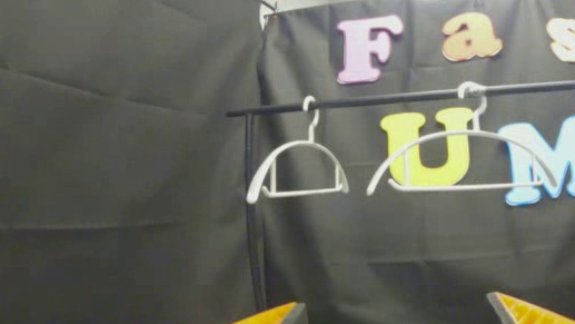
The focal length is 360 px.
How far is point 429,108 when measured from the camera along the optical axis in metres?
1.169

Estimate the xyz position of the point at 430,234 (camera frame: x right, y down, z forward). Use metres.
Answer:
(0.443, 0.274, 1.050)

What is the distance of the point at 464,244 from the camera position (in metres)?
0.987

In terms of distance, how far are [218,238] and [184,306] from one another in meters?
0.308

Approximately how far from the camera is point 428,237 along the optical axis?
1.050 m

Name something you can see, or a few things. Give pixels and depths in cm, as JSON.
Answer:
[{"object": "black rail", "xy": [543, 87], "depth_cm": 46.7}]

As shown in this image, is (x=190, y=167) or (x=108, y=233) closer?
(x=108, y=233)

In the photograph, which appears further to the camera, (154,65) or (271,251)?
(271,251)

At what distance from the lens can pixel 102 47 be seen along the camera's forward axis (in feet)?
3.033

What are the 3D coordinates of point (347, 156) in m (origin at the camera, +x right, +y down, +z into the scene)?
(0.220, -0.022, 1.298)

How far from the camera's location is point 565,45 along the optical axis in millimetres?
902

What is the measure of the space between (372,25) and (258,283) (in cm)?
121.4

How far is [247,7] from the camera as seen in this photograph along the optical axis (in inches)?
61.81

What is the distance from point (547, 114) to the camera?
92.2 cm

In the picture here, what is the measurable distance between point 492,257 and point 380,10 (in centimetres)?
119.7

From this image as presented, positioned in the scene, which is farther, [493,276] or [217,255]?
[217,255]

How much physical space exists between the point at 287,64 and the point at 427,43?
61.1cm

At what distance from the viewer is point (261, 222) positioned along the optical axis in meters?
1.380
